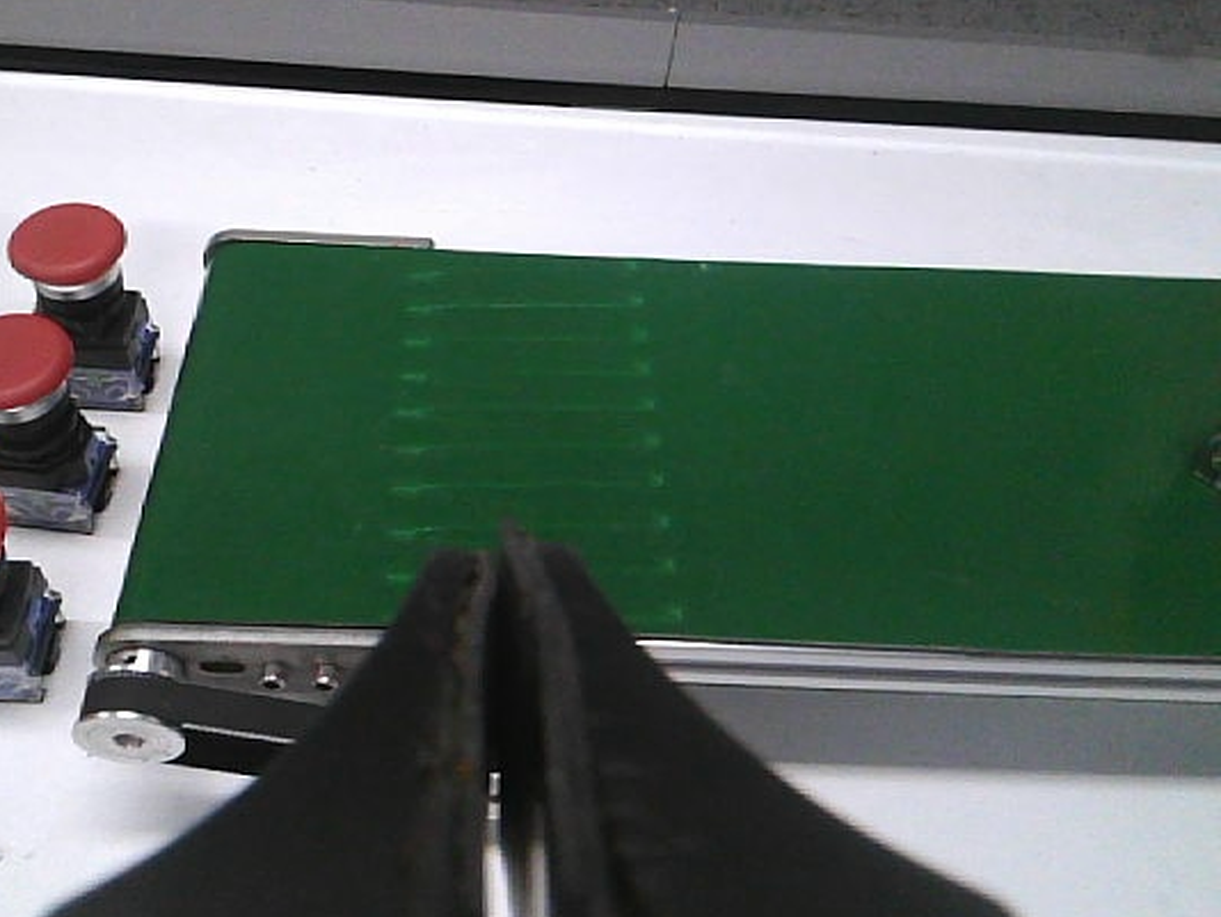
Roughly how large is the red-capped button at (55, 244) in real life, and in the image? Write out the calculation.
Physical span ≈ 3.7 cm
Edge pixels: (10, 244), (124, 244)
Span in pixels = 124 - 10 = 114 px
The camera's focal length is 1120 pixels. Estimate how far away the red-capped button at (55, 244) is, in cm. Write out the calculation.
Distance = focal length * physical span / span in pixels = 1120 * 3.7 / 114 = 36.4 cm
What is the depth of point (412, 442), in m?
0.335
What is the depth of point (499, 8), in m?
0.532
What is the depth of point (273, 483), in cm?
32.2
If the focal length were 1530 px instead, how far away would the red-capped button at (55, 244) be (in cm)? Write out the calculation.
Distance = focal length * physical span / span in pixels = 1530 * 3.7 / 114 = 49.7 cm
